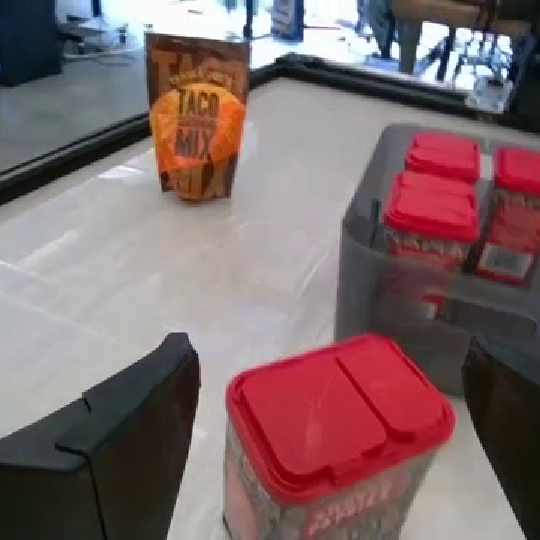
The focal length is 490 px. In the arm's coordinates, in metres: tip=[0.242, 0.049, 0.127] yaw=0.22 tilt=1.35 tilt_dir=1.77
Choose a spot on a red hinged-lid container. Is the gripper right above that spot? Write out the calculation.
Red hinged-lid container: pixel (342, 435)
Where the gripper would land: (305, 482)
Error right in the picture ~ 0.010 m
Error up in the picture ~ 0.014 m
Picture right, in the arm's axes = (cos(yaw), sin(yaw)) = (cos(0.22), sin(0.22)) = (0.976, 0.218)
Picture up, in the arm's axes = (-sin(yaw), cos(yaw)) = (-0.218, 0.976)
Move = error right * picture right + error up * picture up = 0.010 * (0.976, 0.218) + 0.014 * (-0.218, 0.976) = (0.007, 0.016) m
New position = tip + move = (0.242, 0.049) + (0.007, 0.016) = (0.249, 0.065) m
Length of the move = sqrt(0.007**2 + 0.016**2) = 0.017 m
Lined up (within 0.02 m)? 0.017 < 0.02, so yes
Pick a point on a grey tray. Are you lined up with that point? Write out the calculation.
Grey tray: pixel (459, 306)
Where the gripper would land: (305, 482)
Error right in the picture ~ 0.081 m
Error up in the picture ~ 0.112 m
Picture right, in the arm's axes = (cos(yaw), sin(yaw)) = (cos(0.22), sin(0.22)) = (0.976, 0.218)
Picture up, in the arm's axes = (-sin(yaw), cos(yaw)) = (-0.218, 0.976)
Move = error right * picture right + error up * picture up = 0.081 * (0.976, 0.218) + 0.112 * (-0.218, 0.976) = (0.055, 0.127) m
New position = tip + move = (0.242, 0.049) + (0.055, 0.127) = (0.297, 0.176) m
Length of the move = sqrt(0.055**2 + 0.127**2) = 0.138 m
Lined up (within 0.02 m)? 0.138 >= 0.02, so no
